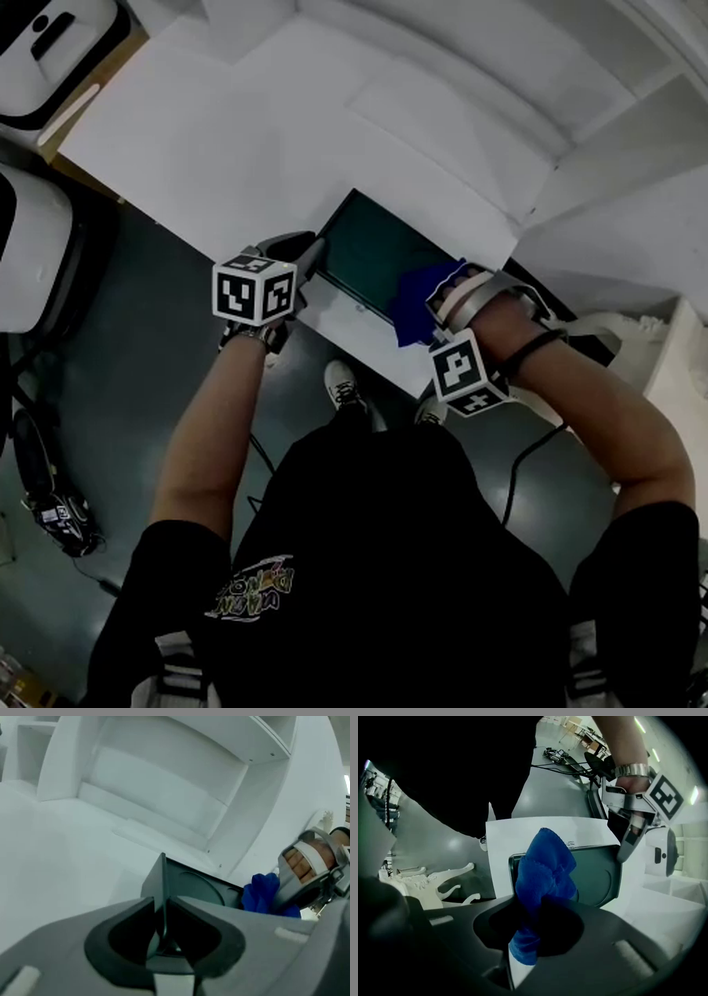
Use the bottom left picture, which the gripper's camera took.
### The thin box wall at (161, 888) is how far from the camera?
13.3 centimetres

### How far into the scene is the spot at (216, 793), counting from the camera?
50.9 centimetres

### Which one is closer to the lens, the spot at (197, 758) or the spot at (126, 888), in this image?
the spot at (126, 888)

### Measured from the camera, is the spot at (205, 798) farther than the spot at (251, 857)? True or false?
true

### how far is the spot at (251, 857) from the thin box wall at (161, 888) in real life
40.6 centimetres

